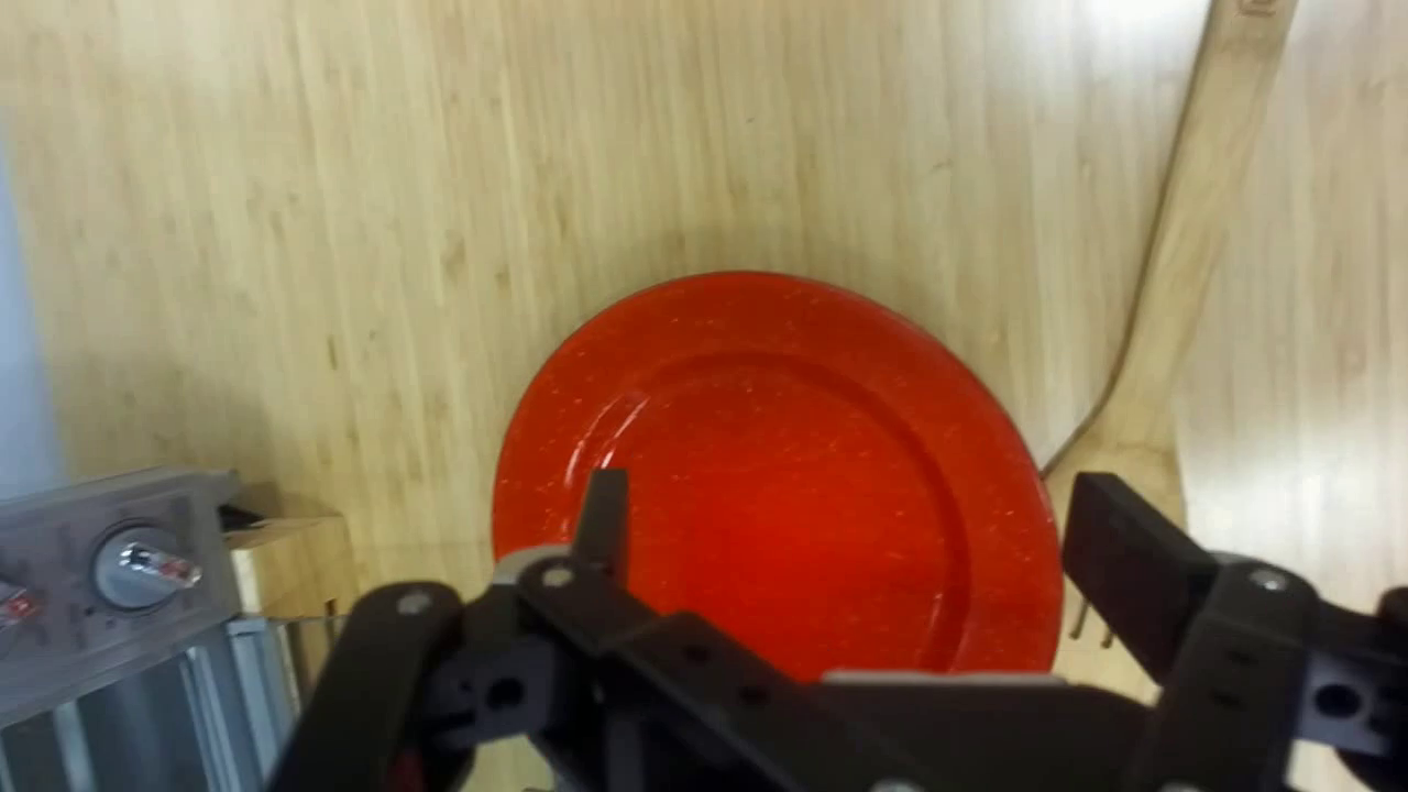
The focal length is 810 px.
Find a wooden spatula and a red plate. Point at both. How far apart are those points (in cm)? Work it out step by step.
Wooden spatula: at (1122, 443), depth ~ 32.3 cm
Red plate: at (843, 526), depth ~ 35.9 cm
Difference in the image plane ~ 11.2 cm
Depth difference = 35.9 - 32.3 = 3.6 cm
Total distance = sqrt(difference in the image plane**2 + depth difference**2) = sqrt(11.2**2 + 3.6**2) = 11.8 cm
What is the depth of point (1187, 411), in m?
0.314
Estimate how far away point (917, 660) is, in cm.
35.3
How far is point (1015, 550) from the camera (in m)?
0.323
